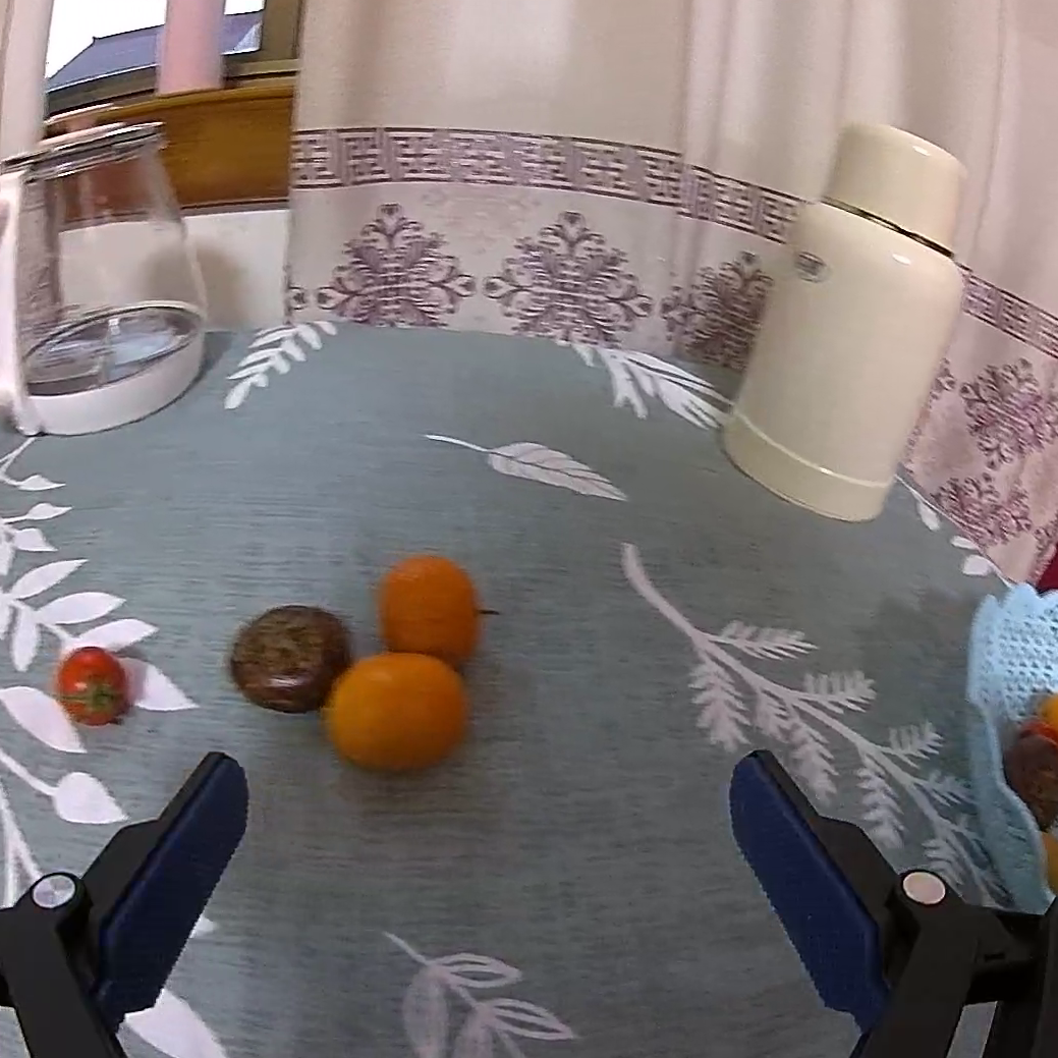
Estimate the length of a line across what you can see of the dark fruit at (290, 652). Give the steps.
Physical size ≈ 3.8 cm
Opposite edges: (257, 704), (319, 609)
Apparent size = √((319 - 257)² + (704 - 609)²) = 113 px
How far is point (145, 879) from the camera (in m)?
0.070
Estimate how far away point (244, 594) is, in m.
0.237
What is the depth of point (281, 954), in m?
0.138
